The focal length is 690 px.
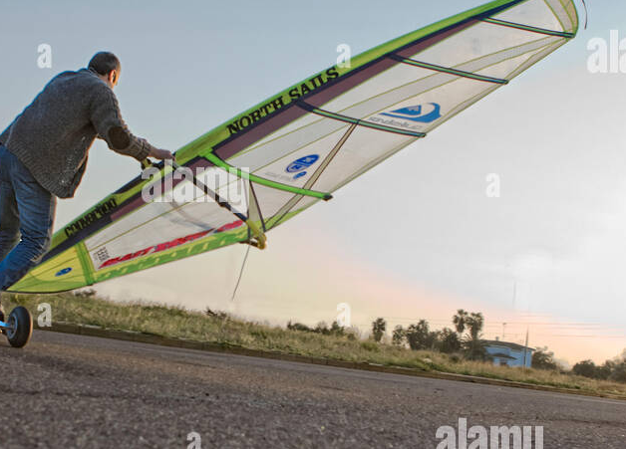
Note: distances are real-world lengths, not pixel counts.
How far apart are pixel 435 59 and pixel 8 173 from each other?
3.85m

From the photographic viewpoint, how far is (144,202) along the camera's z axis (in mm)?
5864

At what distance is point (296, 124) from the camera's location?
627 cm

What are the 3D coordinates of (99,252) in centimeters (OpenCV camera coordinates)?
(-197, 26, 614)

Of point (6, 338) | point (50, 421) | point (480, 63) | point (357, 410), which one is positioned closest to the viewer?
point (50, 421)

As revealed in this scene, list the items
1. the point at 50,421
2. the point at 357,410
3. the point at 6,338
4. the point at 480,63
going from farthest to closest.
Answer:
the point at 480,63, the point at 6,338, the point at 357,410, the point at 50,421

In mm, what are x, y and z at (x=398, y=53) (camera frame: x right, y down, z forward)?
(707, -1493, 6247)

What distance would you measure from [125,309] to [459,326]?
3900cm

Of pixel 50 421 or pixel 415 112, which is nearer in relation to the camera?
pixel 50 421

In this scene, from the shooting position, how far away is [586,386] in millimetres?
21917

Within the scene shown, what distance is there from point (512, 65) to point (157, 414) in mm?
5217

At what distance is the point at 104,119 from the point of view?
483 centimetres

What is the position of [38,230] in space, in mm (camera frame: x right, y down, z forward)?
(-2023, 42, 4838)

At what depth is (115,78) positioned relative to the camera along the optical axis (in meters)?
5.28

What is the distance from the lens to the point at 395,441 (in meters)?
3.49

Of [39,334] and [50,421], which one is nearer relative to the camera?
[50,421]

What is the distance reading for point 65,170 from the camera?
4940mm

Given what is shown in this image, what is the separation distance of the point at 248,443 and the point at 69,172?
298 cm

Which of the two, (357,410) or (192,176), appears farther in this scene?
(192,176)

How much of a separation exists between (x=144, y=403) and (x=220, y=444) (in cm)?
77

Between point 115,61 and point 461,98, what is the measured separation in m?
3.41

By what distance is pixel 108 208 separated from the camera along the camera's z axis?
19.1 feet

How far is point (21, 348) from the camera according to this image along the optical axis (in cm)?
494
